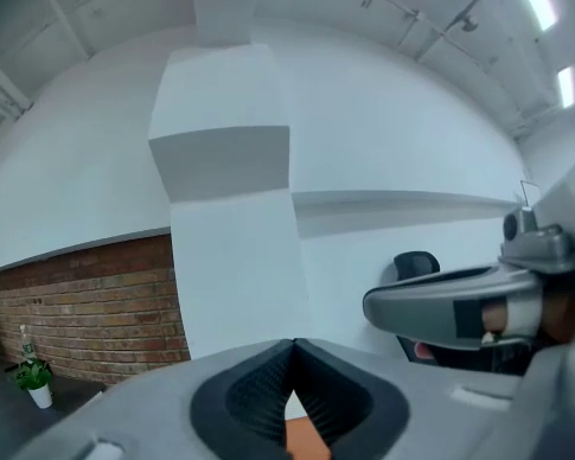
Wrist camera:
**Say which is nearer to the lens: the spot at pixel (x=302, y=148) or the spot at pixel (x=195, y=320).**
The spot at pixel (x=195, y=320).

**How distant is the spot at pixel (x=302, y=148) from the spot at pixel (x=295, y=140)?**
0.046 m.

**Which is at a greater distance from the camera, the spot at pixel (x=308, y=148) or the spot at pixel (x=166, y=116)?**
The spot at pixel (x=308, y=148).

